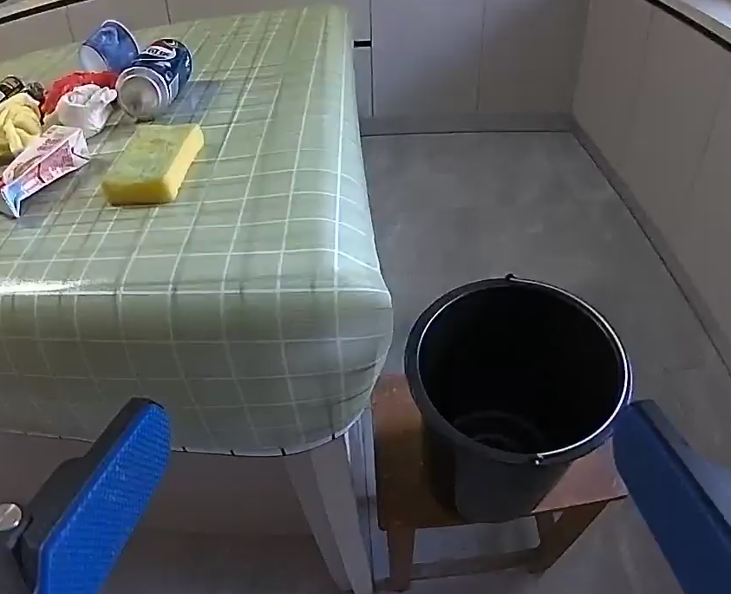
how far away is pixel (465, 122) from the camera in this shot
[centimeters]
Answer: 214.1 cm.
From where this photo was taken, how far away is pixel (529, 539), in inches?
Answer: 39.0 in.
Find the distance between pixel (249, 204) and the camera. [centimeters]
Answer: 40.3 cm.
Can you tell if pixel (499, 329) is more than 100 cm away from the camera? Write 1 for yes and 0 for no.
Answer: 0
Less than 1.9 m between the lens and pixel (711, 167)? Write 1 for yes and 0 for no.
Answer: 1
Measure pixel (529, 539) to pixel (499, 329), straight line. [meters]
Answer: 0.609 m.
